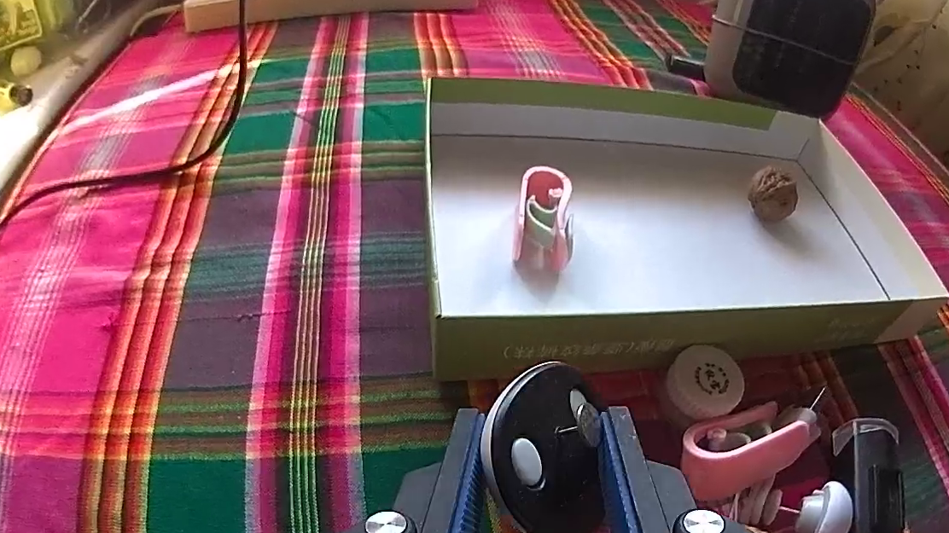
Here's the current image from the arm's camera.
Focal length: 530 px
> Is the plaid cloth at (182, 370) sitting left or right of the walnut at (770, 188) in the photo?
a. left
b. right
a. left
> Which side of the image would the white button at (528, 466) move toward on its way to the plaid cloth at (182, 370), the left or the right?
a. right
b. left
b. left
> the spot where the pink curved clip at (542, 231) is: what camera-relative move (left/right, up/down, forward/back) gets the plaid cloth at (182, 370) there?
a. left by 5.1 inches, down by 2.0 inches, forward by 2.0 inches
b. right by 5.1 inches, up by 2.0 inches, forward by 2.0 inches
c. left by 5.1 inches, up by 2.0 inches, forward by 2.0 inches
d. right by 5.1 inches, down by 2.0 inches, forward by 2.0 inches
b. right by 5.1 inches, up by 2.0 inches, forward by 2.0 inches
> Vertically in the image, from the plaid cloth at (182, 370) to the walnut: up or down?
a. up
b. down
a. up
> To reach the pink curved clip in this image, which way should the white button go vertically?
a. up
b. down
a. up
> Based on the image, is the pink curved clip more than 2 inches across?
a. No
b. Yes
a. No
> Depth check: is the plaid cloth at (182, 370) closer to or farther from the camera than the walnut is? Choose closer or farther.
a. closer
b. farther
a. closer
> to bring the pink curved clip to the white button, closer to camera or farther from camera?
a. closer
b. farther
a. closer
